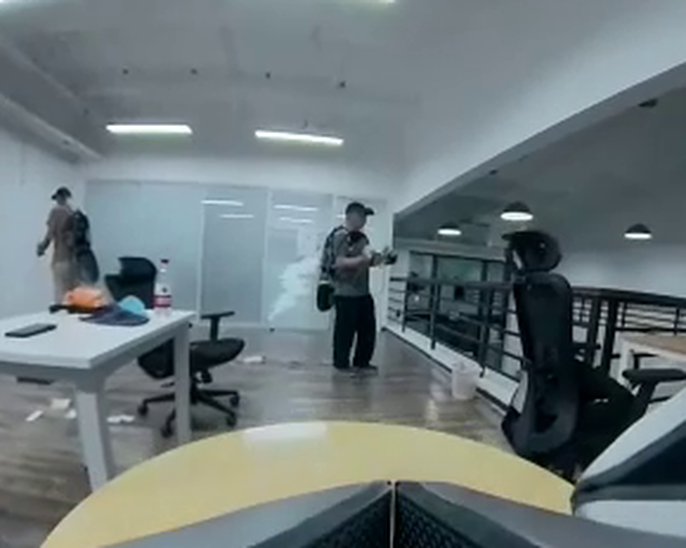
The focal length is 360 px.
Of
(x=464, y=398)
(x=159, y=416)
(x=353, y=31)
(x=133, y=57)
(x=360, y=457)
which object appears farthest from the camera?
(x=133, y=57)

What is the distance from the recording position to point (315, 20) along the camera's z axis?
3.53m

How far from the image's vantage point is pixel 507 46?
283.1 centimetres

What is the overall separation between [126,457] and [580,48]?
3.68m

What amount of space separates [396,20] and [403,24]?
0.10m

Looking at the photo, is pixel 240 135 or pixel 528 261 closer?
pixel 528 261

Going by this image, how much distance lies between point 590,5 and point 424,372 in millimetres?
3518

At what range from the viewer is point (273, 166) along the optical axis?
592.3 cm

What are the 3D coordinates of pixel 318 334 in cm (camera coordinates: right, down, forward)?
(-39.9, 94.5, 557.7)

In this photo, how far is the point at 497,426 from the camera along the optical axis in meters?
2.20

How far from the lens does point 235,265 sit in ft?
19.15

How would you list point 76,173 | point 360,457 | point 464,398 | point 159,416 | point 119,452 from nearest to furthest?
1. point 360,457
2. point 119,452
3. point 159,416
4. point 464,398
5. point 76,173

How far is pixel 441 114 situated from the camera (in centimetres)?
441.3

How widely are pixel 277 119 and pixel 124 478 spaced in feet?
20.36

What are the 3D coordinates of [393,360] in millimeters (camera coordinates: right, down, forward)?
(596, 1027, 4120)

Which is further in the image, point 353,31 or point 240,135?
point 240,135

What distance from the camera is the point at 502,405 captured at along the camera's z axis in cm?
250.5

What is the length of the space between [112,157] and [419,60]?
198.00 inches

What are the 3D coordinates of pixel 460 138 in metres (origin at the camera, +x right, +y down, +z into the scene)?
(1.288, -1.563, 3.803)

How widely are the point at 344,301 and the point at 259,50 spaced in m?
3.36

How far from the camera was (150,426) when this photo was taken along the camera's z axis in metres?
1.99

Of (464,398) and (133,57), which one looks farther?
(133,57)

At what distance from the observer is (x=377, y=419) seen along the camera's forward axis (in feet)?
7.73
